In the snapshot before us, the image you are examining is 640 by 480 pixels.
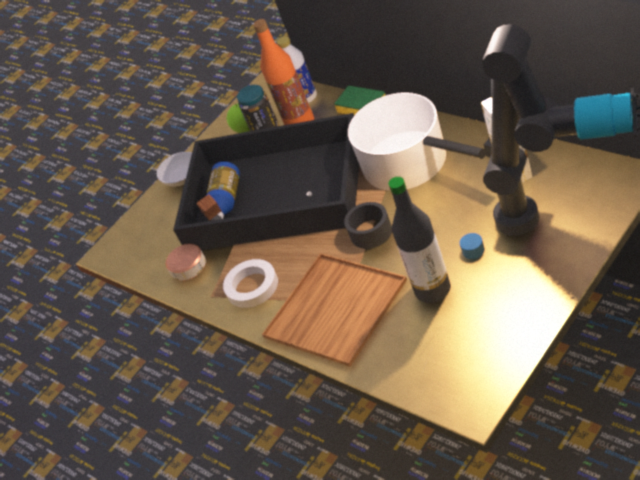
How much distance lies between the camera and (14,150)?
4.085 m

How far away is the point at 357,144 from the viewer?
2.455 m

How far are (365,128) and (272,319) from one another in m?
0.528

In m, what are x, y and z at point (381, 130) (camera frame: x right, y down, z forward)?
(0.143, -0.254, 2.510)

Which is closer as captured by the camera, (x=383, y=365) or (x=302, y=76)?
(x=383, y=365)

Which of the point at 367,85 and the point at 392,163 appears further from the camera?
the point at 367,85

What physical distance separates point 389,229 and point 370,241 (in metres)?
0.051

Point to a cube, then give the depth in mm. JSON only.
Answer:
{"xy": [209, 207], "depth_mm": 2416}

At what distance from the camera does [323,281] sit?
2.271m

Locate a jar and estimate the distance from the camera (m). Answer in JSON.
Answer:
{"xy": [256, 108], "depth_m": 2.574}

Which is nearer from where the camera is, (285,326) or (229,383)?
(285,326)

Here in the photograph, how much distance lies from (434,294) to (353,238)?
25.3 centimetres

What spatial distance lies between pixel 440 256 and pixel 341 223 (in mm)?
329

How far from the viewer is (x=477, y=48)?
98.82 inches

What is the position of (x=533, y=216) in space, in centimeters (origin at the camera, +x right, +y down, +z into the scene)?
(43.1, -4.7, 218.3)

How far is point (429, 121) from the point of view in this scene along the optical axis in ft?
8.064

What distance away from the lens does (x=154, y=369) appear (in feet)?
10.147

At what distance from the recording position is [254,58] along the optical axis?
403.3 centimetres

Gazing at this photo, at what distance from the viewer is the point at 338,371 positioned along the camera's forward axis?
209.8 cm
